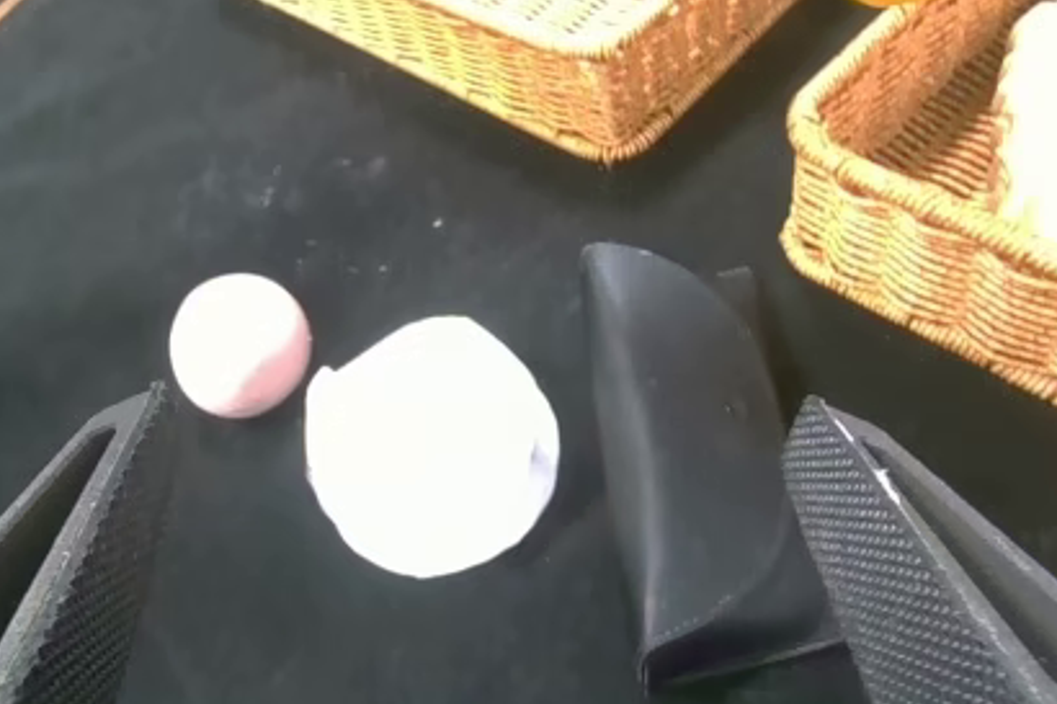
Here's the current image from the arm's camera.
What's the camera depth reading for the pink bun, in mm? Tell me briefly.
The camera is separated from the pink bun by 384 millimeters.
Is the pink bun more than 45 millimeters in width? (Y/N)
Y.
